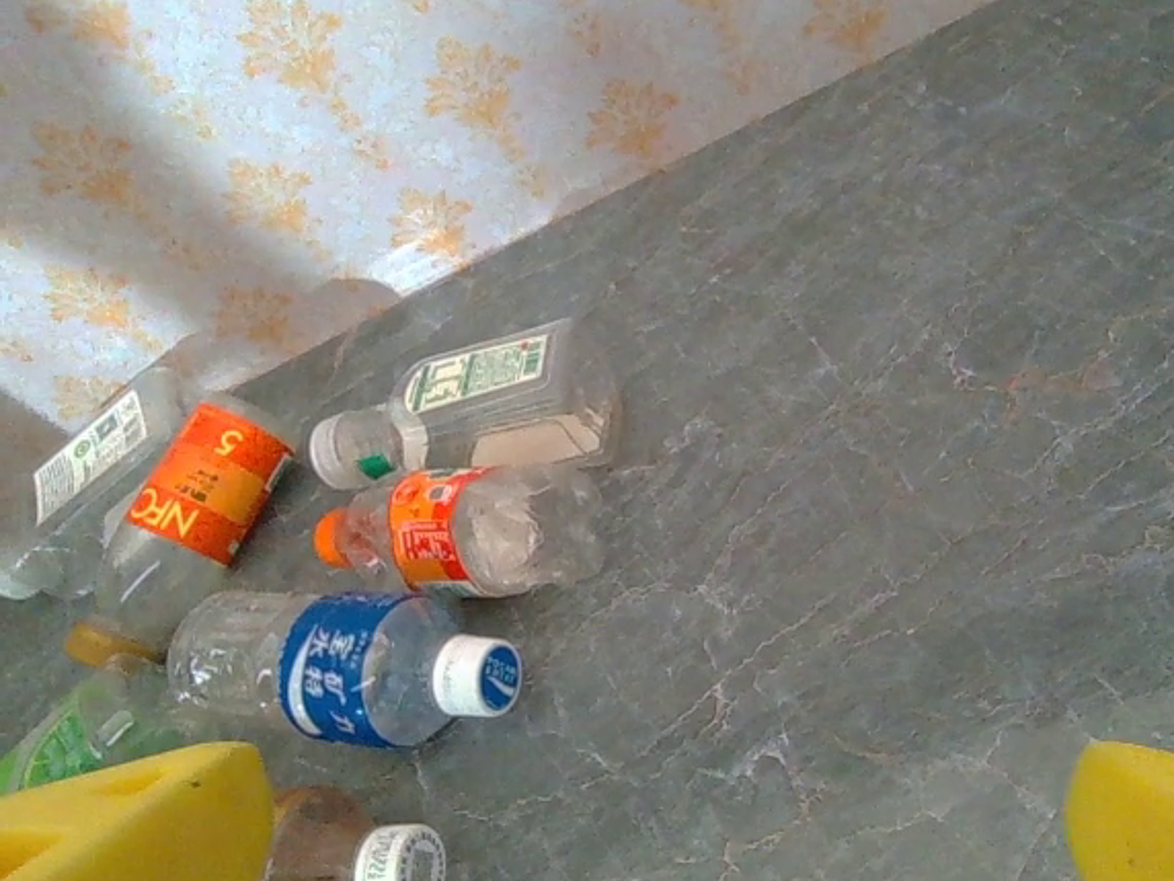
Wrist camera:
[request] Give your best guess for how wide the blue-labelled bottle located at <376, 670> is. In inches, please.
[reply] 2.3 in
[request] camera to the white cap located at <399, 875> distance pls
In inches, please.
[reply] 10.7 in
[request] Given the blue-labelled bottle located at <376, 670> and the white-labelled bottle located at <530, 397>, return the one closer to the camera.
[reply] the blue-labelled bottle
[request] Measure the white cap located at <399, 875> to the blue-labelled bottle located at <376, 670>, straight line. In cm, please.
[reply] 7.4 cm
